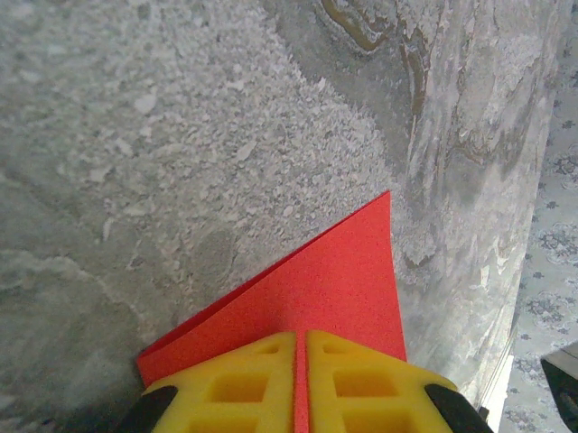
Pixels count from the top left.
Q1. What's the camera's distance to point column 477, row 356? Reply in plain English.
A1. From the lens, point column 477, row 356 is about 34.2 cm away.

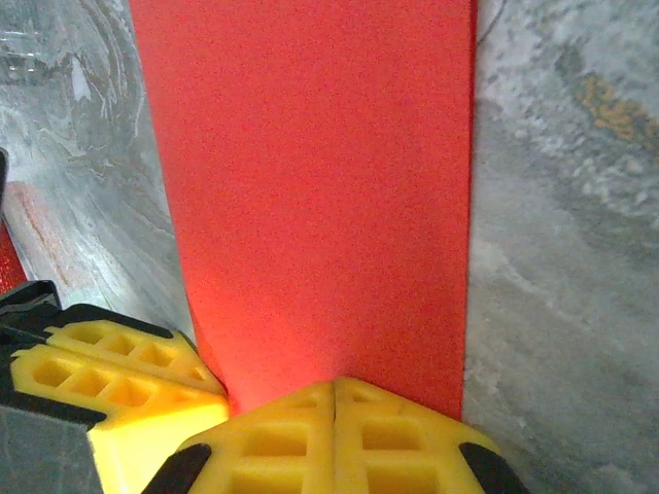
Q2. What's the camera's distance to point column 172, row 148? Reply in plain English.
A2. From the lens, point column 172, row 148 is about 12.4 cm away.

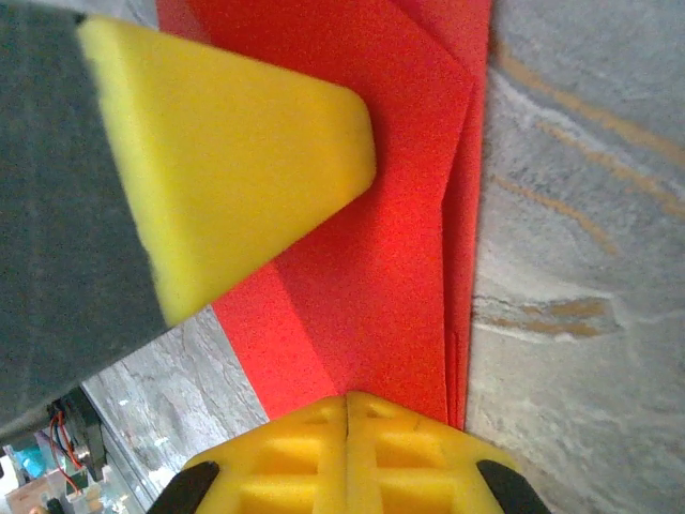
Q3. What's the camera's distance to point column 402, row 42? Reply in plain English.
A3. From the lens, point column 402, row 42 is about 6.3 cm away.

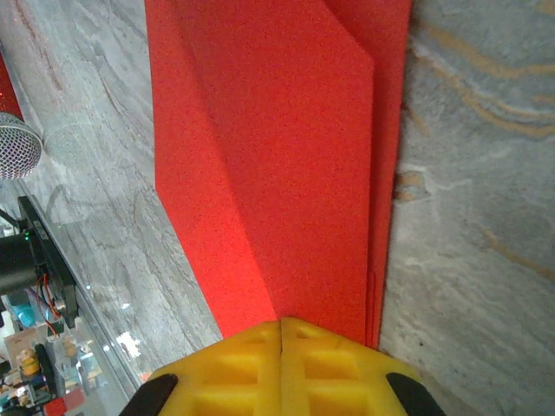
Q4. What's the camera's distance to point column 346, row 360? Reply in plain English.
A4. From the lens, point column 346, row 360 is about 7.0 cm away.

